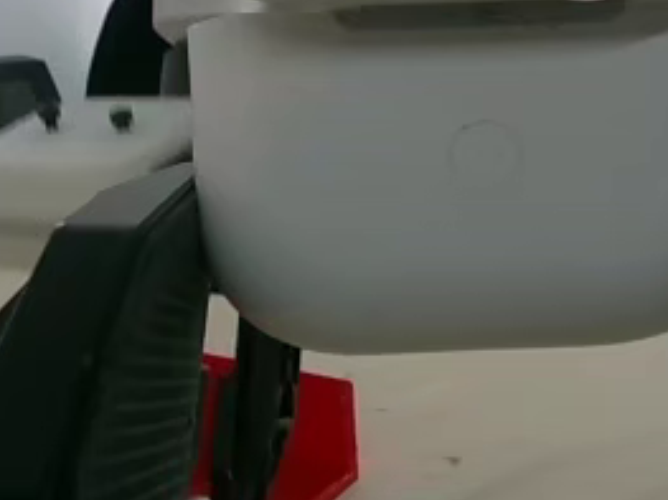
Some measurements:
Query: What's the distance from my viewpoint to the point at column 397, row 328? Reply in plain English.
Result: 8.8 cm from the camera.
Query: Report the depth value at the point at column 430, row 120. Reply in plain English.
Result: 8.4 cm.
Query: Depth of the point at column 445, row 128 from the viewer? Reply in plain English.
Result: I'd estimate 8.4 cm.
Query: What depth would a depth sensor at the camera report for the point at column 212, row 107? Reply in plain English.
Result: The camera is 8.8 cm from the point at column 212, row 107.
